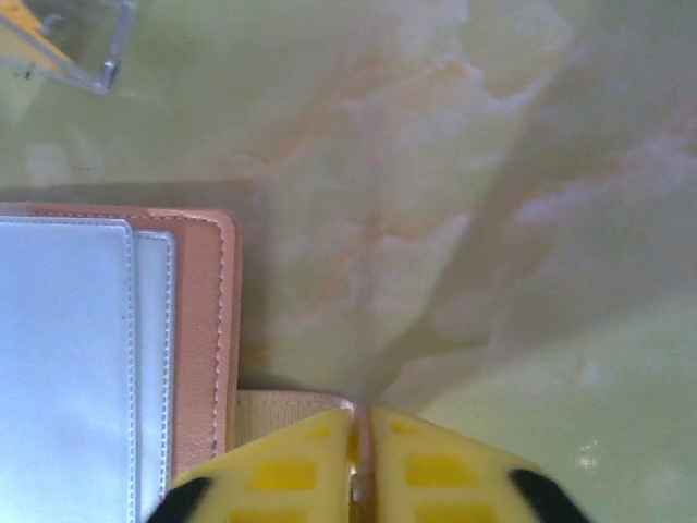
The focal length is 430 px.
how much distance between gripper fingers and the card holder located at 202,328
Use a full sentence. The straight-line distance between the gripper tips and the card holder located at 202,328 is 4.1 cm.
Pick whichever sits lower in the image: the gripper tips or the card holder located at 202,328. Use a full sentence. The gripper tips are lower in the image.
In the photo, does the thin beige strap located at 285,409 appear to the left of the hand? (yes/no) Yes.
